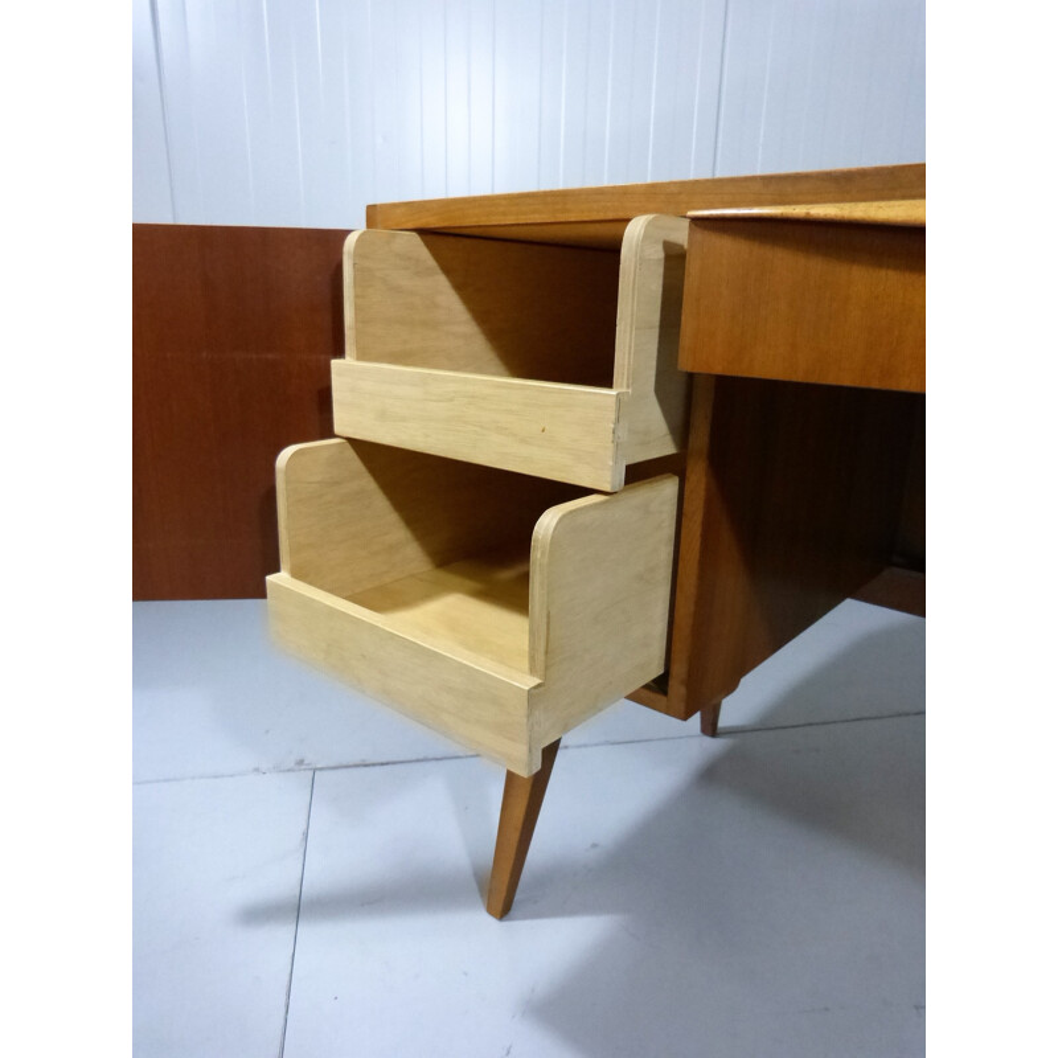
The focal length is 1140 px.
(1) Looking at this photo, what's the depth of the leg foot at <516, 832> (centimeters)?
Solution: Looks like 135.4 centimeters.
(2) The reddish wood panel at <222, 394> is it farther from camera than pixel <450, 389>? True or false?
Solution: True.
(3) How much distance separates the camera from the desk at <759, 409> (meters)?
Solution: The depth is 1.148 meters.
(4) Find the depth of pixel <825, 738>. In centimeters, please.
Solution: 183.0 centimeters from the camera.
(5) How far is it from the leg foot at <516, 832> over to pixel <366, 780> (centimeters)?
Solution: approx 36.1 centimeters
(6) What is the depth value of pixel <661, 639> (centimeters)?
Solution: Somewhere near 114.8 centimeters.
